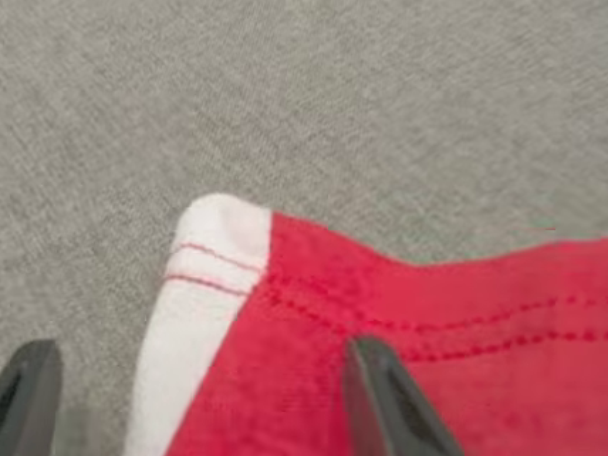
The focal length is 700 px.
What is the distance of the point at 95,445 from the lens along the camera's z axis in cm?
10.2

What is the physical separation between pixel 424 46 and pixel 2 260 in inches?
4.17

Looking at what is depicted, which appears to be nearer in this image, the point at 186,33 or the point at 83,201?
the point at 83,201

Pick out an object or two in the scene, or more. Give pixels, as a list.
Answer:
- red cloth (561, 412)
- white hem (178, 354)

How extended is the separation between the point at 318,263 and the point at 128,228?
0.04 m

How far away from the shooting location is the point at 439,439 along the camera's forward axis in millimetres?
83

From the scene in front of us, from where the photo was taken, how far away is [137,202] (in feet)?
0.44

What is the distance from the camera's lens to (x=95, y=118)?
0.15 metres

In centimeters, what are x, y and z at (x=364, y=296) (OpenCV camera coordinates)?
(0.9, 1.0, 11.0)

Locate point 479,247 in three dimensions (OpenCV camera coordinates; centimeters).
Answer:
(2.9, 0.4, 12.9)

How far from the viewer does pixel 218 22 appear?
177 mm

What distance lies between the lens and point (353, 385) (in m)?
0.09

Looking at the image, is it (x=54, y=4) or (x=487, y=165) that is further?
(x=54, y=4)

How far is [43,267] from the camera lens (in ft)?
0.41

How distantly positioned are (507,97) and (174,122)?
0.07m

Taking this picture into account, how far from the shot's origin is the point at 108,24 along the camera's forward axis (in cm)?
17.6

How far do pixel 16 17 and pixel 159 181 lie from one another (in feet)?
0.26

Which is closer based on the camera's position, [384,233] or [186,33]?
[384,233]
